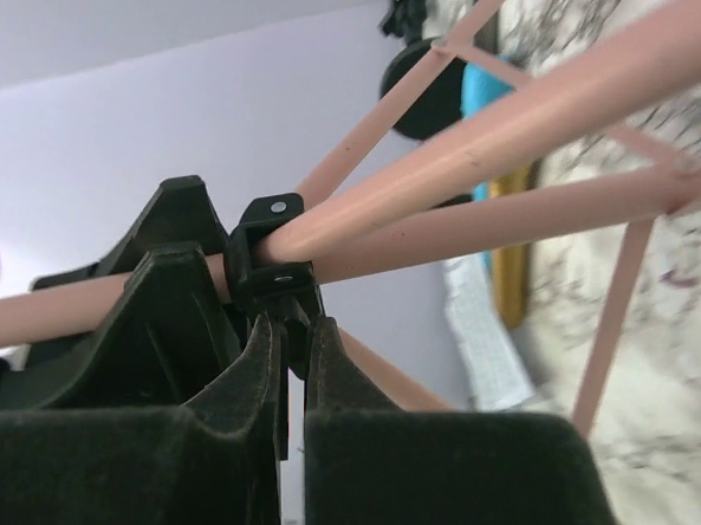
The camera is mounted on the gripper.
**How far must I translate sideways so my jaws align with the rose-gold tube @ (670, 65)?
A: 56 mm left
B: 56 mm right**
B

